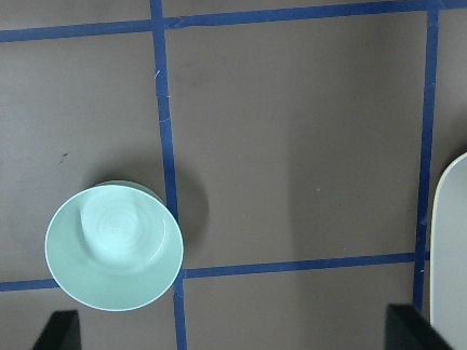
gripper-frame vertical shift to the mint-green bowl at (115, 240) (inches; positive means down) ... 3
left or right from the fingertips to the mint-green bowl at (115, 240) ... left
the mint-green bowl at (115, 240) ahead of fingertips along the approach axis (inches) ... 12
